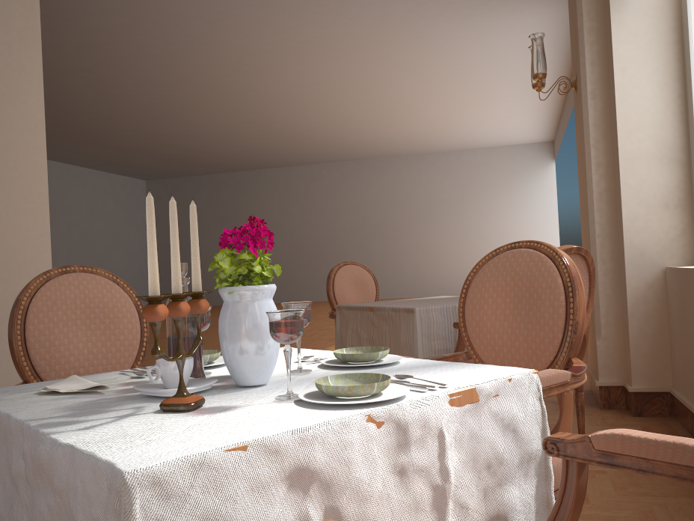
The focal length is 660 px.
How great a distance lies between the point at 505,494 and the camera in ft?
3.61

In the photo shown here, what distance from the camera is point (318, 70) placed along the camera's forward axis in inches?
408

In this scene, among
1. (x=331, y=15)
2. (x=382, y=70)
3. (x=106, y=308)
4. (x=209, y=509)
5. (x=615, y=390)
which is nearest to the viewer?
(x=209, y=509)

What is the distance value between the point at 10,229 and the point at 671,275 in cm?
437

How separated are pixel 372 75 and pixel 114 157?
8611 millimetres

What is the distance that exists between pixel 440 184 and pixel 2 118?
47.7ft

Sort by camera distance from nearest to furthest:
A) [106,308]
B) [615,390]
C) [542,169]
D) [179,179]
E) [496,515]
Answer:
1. [496,515]
2. [106,308]
3. [615,390]
4. [542,169]
5. [179,179]

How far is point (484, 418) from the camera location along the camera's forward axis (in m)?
1.09

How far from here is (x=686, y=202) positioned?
11.5ft

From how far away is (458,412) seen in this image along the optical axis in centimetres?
105

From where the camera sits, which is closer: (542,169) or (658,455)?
(658,455)

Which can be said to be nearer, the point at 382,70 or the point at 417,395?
the point at 417,395

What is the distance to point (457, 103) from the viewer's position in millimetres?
12963

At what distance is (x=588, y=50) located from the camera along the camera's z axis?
381 centimetres

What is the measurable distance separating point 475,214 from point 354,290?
14243 millimetres

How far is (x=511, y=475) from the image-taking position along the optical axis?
1111mm

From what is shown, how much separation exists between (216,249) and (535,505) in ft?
63.9

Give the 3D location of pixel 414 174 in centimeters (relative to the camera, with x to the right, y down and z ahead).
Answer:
(190, -242, 1859)

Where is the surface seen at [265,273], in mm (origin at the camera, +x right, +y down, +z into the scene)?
(-141, 23, 1151)

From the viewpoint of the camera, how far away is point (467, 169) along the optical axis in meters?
18.2

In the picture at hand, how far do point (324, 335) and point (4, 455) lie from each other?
797 cm

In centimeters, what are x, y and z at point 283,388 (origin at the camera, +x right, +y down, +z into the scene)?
(-11, 22, 113)

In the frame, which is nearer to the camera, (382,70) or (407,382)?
(407,382)
